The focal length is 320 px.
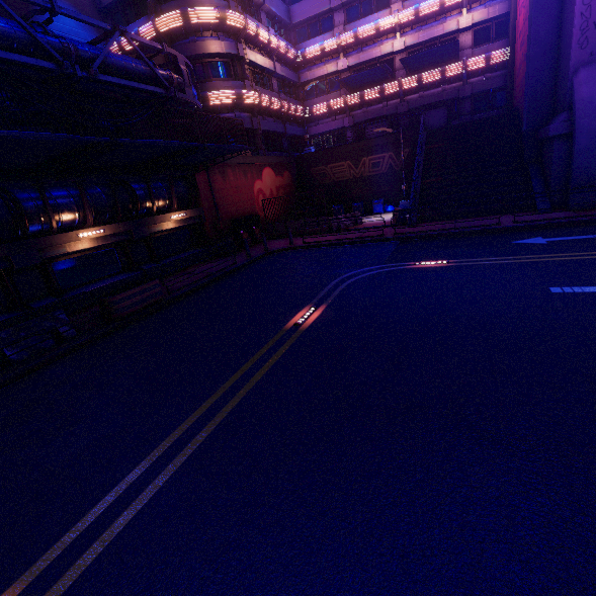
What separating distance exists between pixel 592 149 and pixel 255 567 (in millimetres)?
19724

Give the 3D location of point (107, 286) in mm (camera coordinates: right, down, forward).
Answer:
(-8492, -474, 14602)

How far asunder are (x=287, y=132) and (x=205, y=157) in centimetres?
1466

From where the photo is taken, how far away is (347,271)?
1278 cm

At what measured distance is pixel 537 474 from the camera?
350 cm

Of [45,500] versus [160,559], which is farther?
[45,500]

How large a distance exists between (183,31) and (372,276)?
73.8 feet

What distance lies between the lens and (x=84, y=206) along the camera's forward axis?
1392cm

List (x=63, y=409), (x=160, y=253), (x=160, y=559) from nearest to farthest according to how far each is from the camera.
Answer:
(x=160, y=559) → (x=63, y=409) → (x=160, y=253)

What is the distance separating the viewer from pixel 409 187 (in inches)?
1075

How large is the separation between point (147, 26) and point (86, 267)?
18.4 metres

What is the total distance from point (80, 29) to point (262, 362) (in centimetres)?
2875

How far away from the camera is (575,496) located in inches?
126

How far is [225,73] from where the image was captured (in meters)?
23.8

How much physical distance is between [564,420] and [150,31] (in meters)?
29.7

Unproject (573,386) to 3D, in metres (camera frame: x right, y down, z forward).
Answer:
(4.05, 1.30, 4.68)

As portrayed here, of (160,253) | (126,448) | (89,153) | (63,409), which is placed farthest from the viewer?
(160,253)

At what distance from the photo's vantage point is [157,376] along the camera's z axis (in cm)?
723

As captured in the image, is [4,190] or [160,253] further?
[160,253]

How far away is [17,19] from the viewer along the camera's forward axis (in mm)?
10537

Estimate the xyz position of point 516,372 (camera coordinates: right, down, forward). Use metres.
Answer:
(3.55, 1.22, 5.19)

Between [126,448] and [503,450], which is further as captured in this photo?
[126,448]

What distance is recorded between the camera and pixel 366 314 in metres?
8.49
